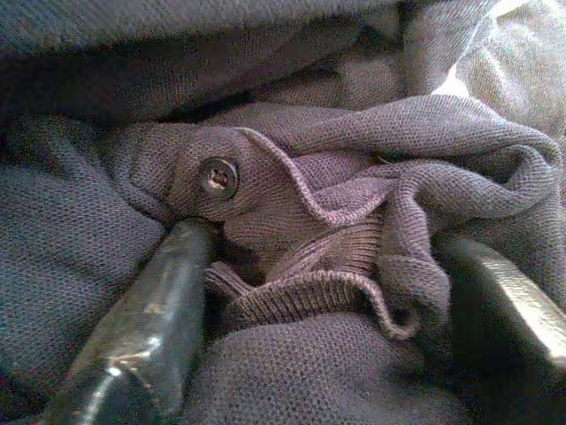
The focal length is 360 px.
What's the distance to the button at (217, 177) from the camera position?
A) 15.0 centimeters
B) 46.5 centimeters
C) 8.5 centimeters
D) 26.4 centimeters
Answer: C
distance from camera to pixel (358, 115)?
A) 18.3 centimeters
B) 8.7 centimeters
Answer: B
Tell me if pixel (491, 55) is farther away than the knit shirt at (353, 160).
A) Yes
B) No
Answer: A
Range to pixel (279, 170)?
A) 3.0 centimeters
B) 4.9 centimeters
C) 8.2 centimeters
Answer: C
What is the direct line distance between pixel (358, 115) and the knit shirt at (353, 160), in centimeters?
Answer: 1.1 centimeters
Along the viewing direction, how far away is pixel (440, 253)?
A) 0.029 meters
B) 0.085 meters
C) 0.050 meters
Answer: B
